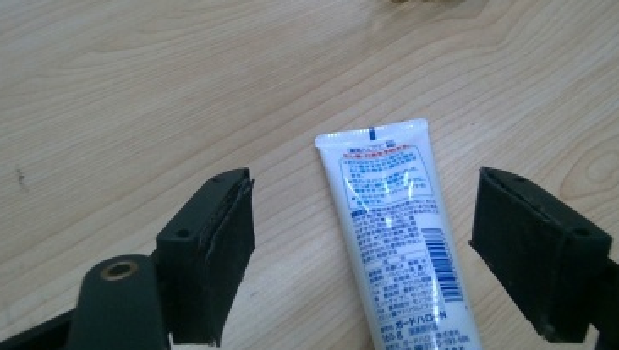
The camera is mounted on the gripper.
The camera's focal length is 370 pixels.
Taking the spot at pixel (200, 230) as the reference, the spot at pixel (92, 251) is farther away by 0.12 m.
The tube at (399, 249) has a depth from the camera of 0.15 m.
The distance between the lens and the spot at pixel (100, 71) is 0.23 m.
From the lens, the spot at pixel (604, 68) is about 0.21 m away.
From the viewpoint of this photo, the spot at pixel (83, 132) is 0.22 m away.
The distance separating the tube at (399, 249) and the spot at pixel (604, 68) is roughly 0.18 m.
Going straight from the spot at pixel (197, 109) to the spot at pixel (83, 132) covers 0.07 m.
